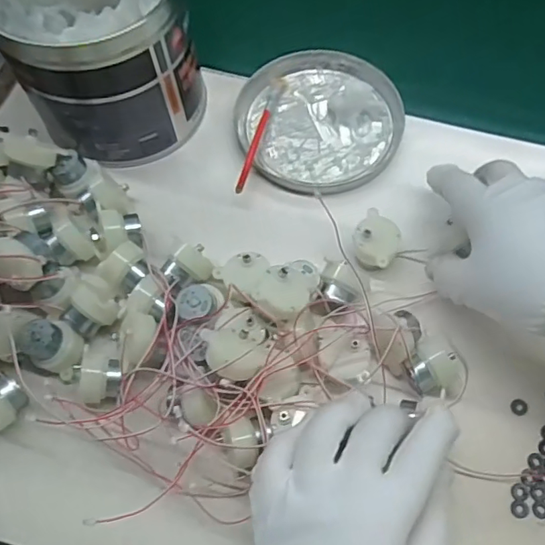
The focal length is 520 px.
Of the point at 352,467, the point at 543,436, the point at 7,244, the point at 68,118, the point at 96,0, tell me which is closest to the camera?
the point at 352,467

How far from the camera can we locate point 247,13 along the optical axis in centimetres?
111.0

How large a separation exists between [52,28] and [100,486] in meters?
0.344

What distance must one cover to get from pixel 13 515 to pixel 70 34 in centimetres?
33.9

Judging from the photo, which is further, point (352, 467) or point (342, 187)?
point (342, 187)

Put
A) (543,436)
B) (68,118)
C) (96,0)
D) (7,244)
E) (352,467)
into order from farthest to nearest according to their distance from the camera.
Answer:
1. (96,0)
2. (68,118)
3. (7,244)
4. (543,436)
5. (352,467)

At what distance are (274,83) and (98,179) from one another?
6.57 inches

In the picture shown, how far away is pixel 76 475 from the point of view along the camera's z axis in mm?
312

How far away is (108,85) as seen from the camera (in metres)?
0.387

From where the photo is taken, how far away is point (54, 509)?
302mm

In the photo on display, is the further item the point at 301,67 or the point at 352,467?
the point at 301,67

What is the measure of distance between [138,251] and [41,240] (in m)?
0.060

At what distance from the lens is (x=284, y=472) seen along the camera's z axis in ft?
0.836

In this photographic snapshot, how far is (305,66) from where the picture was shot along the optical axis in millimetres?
462

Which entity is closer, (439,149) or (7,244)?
(7,244)

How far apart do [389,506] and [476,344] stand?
0.140 m

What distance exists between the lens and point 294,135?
434mm

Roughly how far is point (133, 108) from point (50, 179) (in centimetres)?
7.7

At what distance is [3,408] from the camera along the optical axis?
1.012 ft

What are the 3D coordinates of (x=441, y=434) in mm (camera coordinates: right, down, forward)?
(92, 88, 264)

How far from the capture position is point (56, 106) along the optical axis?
399 millimetres

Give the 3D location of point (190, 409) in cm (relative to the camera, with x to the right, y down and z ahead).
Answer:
(-4.9, 8.3, 30.3)

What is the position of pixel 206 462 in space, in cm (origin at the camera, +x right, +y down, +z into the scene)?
(-4.1, 12.0, 31.3)
